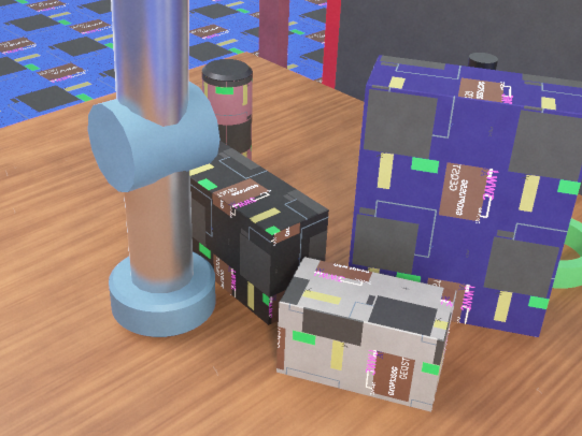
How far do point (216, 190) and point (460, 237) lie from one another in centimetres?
21.3

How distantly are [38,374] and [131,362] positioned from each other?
73 mm

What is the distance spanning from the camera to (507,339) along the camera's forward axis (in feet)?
2.27

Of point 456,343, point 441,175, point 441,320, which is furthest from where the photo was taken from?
point 456,343

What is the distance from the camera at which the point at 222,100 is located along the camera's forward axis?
82.7 centimetres

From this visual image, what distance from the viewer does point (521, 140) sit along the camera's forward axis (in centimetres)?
60.4

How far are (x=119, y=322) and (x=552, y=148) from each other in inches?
14.99

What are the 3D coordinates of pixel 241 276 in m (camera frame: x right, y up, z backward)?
(-0.043, -0.052, -0.704)

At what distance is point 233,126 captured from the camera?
84.5cm

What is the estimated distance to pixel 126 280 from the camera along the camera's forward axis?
2.250ft

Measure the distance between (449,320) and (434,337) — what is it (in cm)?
2.5

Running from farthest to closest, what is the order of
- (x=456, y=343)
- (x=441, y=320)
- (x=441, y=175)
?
1. (x=456, y=343)
2. (x=441, y=175)
3. (x=441, y=320)

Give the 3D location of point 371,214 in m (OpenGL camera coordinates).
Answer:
(0.068, 0.003, -0.671)

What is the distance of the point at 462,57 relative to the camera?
1.23 m

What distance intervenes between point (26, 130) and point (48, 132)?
2.9 centimetres

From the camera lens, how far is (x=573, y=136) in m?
0.59

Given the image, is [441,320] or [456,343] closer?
[441,320]

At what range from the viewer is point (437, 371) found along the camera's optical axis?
1.951 ft

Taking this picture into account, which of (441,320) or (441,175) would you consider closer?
(441,320)

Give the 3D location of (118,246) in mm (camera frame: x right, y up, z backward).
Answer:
(-169, -28, -788)

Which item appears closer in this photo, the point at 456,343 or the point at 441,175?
the point at 441,175

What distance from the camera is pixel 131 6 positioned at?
1.756 feet

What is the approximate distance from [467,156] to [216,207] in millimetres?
220
